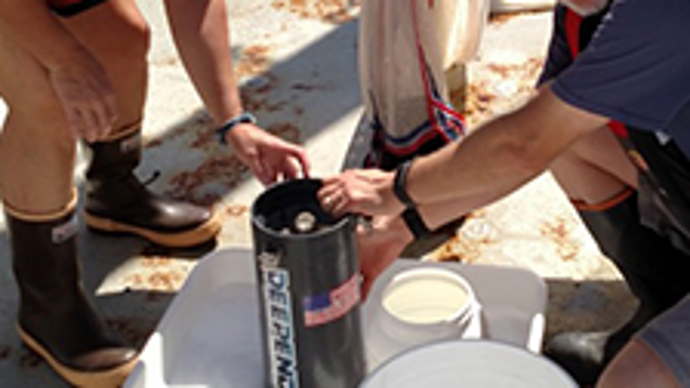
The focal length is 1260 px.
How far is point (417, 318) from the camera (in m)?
2.781
